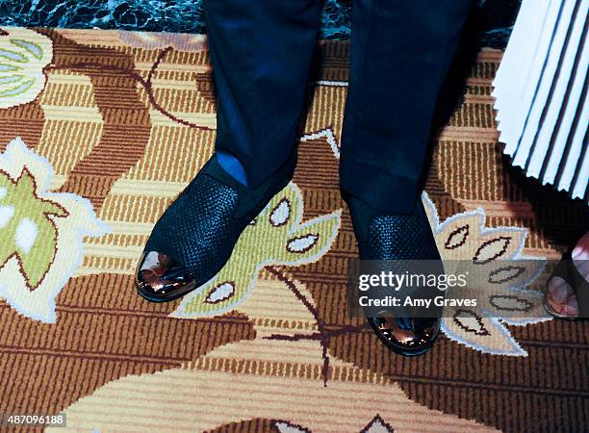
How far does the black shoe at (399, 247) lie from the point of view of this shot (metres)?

1.30

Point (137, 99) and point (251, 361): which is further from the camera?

point (137, 99)

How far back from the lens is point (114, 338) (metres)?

1.29

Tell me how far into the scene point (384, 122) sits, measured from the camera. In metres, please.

1.19

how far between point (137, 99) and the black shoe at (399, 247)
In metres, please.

0.50

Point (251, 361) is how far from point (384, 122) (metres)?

0.36

